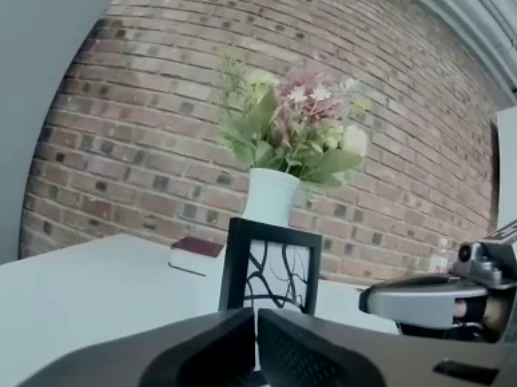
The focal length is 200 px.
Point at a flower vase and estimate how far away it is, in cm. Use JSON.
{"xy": [273, 198], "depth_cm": 20.0}
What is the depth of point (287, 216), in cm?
21.4
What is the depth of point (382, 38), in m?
0.693
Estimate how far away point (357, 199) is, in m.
0.648
